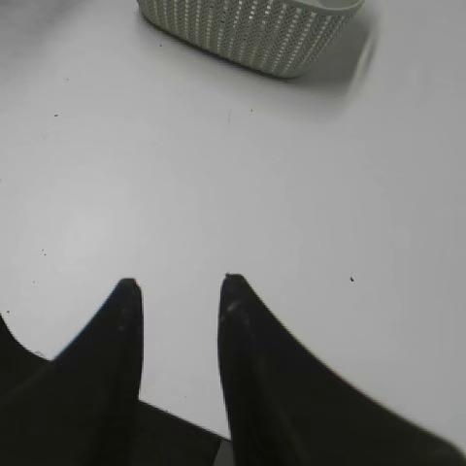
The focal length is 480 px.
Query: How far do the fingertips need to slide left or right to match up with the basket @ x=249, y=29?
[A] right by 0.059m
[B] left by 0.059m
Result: [A] right by 0.059m
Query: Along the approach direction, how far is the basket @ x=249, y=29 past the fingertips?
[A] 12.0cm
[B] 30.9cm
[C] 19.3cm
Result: [B] 30.9cm
